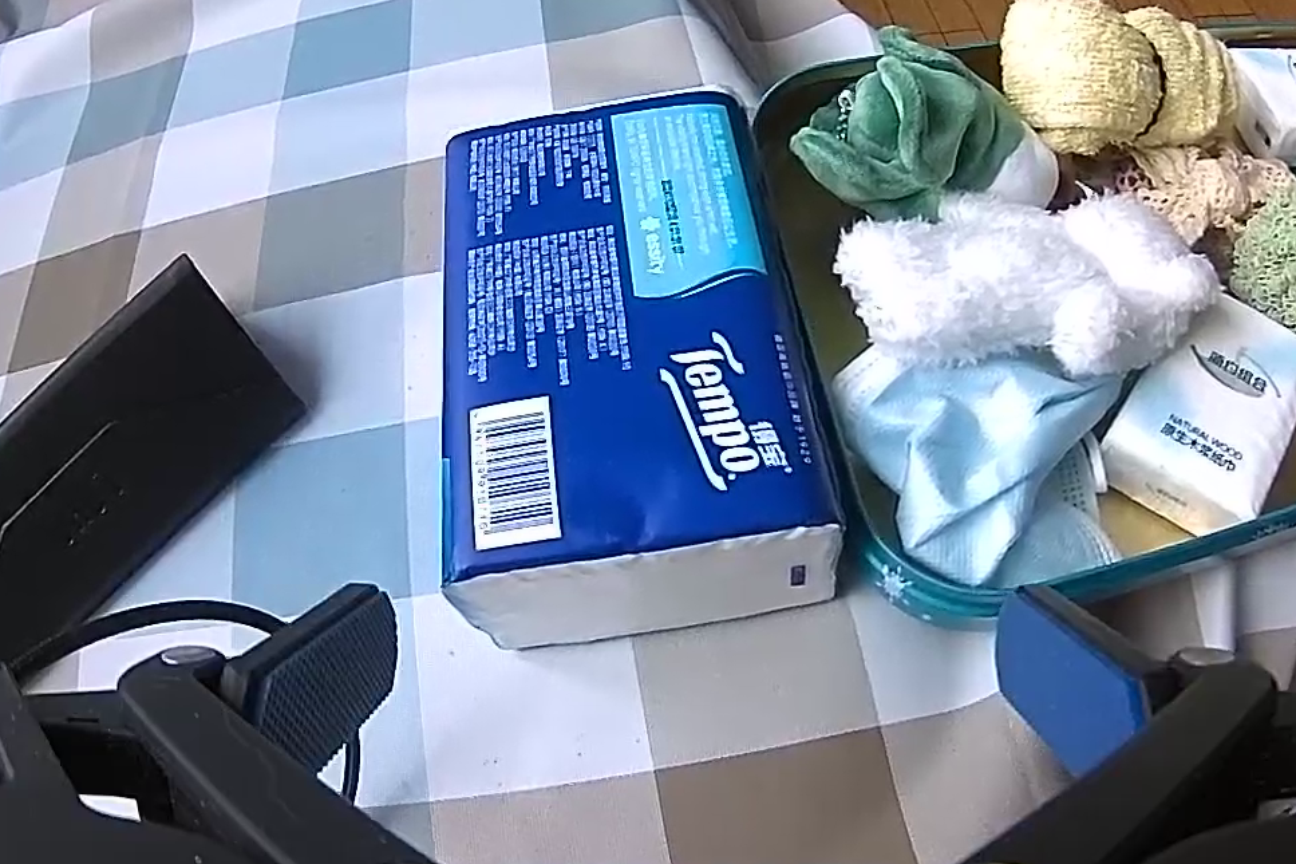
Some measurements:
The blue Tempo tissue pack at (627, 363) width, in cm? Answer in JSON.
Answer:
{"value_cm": 9.1}
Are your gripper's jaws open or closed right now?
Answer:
Open
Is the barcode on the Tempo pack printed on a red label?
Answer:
No, the barcode is printed on a white label.
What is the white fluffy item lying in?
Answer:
A green-rimmed tray
